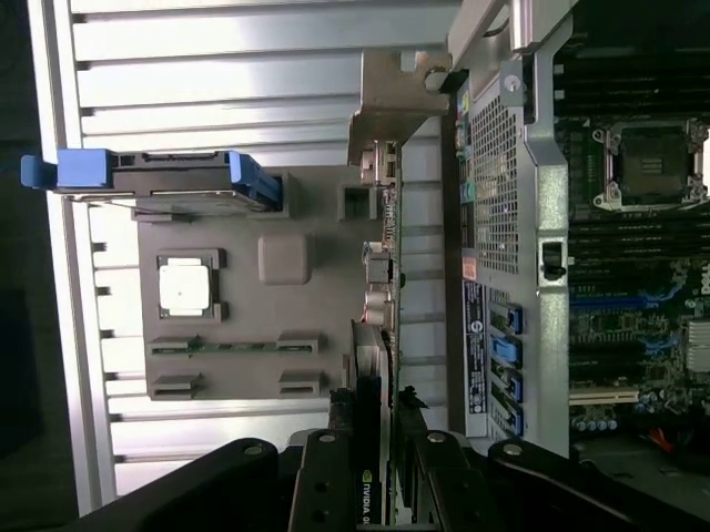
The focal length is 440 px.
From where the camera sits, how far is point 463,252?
0.373 metres

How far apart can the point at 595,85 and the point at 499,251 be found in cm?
19.5

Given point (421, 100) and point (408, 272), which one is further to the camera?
point (408, 272)

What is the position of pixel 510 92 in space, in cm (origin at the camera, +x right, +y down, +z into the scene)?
(8.5, -9.7, 23.4)

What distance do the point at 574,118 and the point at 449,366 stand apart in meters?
0.238

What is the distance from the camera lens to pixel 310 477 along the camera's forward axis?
89mm

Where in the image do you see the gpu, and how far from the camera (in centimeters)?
[384,266], 14.7 centimeters

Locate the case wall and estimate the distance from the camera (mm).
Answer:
(495, 165), 285 mm

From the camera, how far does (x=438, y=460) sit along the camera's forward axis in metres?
0.097

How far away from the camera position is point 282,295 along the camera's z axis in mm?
391

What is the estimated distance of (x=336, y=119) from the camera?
1.269 feet

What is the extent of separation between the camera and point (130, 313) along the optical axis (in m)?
0.399

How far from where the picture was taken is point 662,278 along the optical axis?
377mm

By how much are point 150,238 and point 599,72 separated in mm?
411

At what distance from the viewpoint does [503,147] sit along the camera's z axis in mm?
270

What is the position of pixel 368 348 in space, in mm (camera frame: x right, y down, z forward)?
(5, 26, 144)

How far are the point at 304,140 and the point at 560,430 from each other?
0.299m

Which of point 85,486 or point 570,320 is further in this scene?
point 85,486

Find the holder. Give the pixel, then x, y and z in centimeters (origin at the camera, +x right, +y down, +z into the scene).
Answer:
(239, 261), at (-10.2, -0.9, 38.8)

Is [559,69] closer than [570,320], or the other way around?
[559,69]
